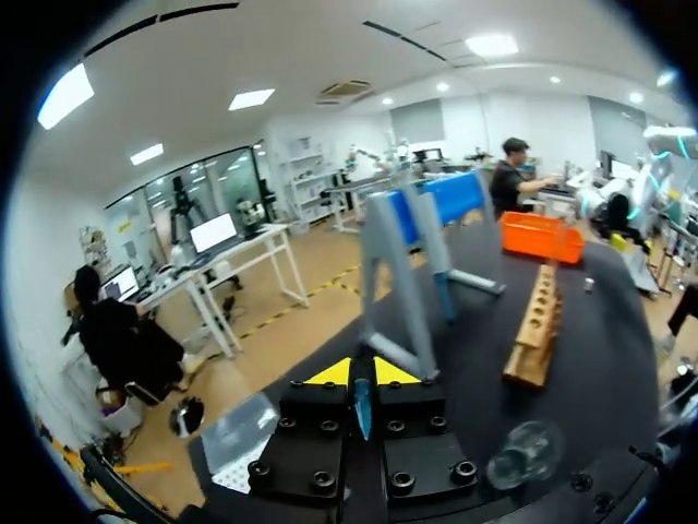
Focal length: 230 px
Relative to the camera, the spot at x=257, y=132 sits at a depth of 432 cm.
The distance between the lens and the spot at x=438, y=176 is 228 cm.
The camera is separated from the spot at x=471, y=153 by 448 cm.
The distance from the camera to the spot at x=347, y=189 minus the distance to the spot at x=181, y=348 comes out to 189 cm.
